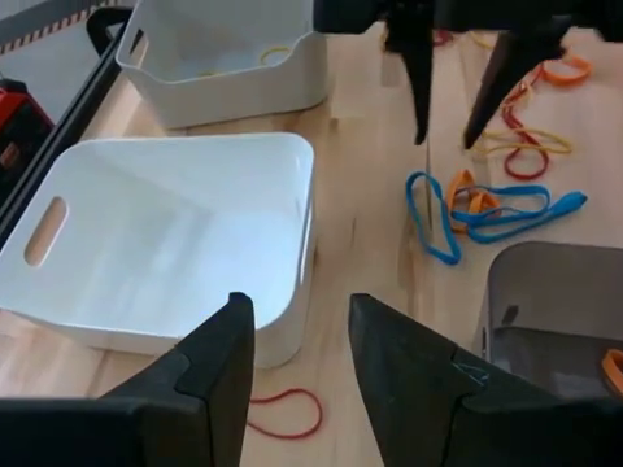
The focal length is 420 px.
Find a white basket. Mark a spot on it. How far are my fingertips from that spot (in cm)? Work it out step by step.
Where the fingertips would meet: pixel (303, 311), depth ≈ 11.0 cm
White basket: pixel (253, 79), depth ≈ 37.7 cm
Ahead = object depth - fingertip depth = 37.7 - 11.0 = 26.7 cm
Right of the fingertips ≈ -2.0 cm
Down from the fingertips ≈ -16.1 cm
Straight-line distance = sqrt(ahead^2 + right^2 + down^2) = sqrt(26.7^2 + (-2.0)^2 + (-16.1)^2) = 31.2 cm
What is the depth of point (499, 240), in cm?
29.1
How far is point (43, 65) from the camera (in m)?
2.44
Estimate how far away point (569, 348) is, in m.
0.24
